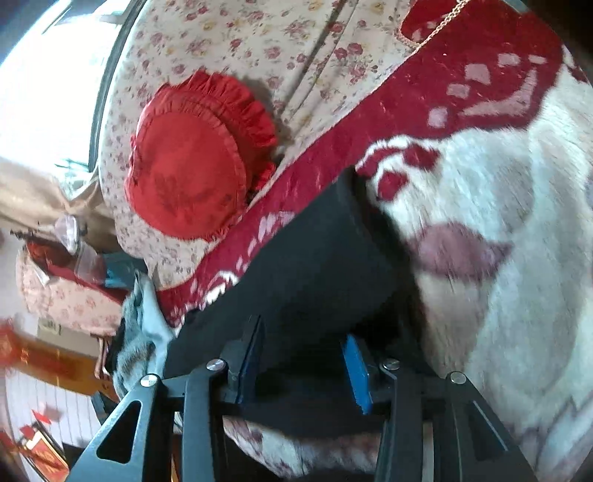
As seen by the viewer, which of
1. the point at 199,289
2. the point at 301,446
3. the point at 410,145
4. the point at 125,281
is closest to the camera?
the point at 410,145

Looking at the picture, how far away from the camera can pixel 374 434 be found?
0.10 m

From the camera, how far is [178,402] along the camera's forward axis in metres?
0.06

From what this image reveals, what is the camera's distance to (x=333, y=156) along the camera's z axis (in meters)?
0.19

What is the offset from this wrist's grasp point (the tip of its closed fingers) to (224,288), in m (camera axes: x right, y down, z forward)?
(-0.103, -0.001, 0.179)

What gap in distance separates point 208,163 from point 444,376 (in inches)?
16.66

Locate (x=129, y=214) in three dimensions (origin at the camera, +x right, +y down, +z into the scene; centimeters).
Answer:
(-65.8, -19.1, 70.2)

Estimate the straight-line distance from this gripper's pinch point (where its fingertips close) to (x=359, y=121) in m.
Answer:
0.18

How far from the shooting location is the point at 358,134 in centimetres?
17.1

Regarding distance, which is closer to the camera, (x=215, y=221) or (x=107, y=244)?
(x=215, y=221)

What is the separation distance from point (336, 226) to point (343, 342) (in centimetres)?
6.3

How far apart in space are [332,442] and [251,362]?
0.10m

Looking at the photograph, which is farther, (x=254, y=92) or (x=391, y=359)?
(x=254, y=92)

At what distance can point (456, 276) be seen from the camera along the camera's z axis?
0.09 meters

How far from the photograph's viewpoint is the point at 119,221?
75.7cm

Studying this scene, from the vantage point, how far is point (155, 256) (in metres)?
0.82

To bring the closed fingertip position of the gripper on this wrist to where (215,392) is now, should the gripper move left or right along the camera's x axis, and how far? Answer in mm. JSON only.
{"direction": "left", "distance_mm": 30}

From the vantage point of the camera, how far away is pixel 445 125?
101mm

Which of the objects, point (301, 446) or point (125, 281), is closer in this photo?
point (301, 446)

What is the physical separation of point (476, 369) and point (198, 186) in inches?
18.04

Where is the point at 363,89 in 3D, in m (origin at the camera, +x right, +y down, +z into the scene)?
(0.099, -0.262, 0.262)

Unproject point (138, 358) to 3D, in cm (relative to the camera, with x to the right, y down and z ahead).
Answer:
(-49.1, 29.3, 53.3)

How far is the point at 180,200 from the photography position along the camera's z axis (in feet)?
1.35

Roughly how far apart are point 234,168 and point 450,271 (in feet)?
1.24

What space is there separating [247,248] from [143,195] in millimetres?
329

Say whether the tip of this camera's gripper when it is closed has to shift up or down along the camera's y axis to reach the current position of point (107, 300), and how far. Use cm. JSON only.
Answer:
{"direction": "down", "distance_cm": 22.1}

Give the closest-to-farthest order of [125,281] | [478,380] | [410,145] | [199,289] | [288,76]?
[478,380] → [410,145] → [288,76] → [199,289] → [125,281]
